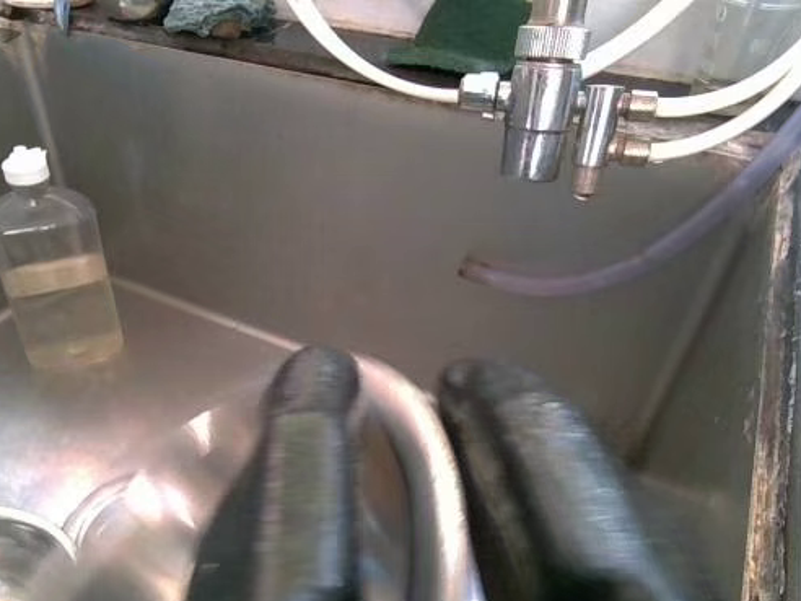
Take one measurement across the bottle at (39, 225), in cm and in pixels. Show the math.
Real span ≈ 16.4 cm
Opposite edges: (22, 147), (71, 366)
Span in pixels = √((71 − 22)² + (366 − 147)²) = 224 px
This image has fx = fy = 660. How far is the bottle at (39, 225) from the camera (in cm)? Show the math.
Depth = focal length × real span ÷ span in pixels = 660 × 16.4 ÷ 224 = 48.3 cm
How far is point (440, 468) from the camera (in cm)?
8.1
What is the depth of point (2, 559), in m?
0.36
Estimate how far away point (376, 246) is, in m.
0.43
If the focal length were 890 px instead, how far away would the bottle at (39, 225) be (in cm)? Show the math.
Depth = focal length × real span ÷ span in pixels = 890 × 16.4 ÷ 224 = 65.2 cm
